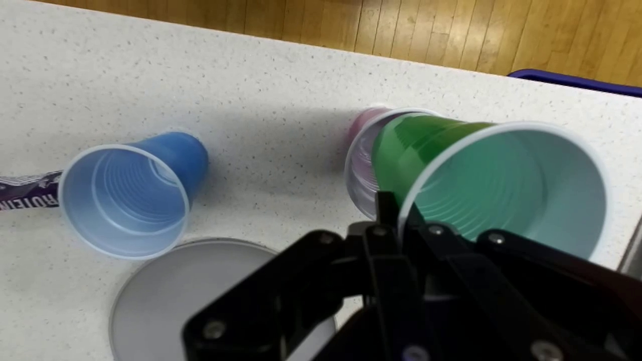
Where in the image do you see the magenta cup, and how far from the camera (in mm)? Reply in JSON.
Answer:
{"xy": [360, 168], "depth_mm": 266}

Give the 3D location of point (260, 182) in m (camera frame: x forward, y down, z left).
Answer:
(0.391, 0.002, 0.068)

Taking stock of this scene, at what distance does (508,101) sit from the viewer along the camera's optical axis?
373mm

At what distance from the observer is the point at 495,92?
369 mm

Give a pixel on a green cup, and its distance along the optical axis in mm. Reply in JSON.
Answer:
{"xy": [492, 176], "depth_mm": 212}

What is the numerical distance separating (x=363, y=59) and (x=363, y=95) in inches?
1.31

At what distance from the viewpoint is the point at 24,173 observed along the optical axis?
376mm

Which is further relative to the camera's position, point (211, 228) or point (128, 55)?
point (211, 228)

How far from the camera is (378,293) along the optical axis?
0.300 ft

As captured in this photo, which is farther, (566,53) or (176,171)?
(566,53)

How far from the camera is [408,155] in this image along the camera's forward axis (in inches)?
6.52

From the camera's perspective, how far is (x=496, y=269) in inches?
3.93

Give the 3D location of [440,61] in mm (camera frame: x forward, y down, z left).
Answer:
(1105, -359, -350)

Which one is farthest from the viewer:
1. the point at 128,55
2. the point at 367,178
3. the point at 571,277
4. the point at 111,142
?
the point at 111,142

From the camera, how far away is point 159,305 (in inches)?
16.93

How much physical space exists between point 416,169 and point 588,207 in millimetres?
82

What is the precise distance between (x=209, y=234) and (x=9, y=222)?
21.1 centimetres

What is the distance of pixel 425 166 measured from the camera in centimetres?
14.2

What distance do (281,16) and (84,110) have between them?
0.84 metres
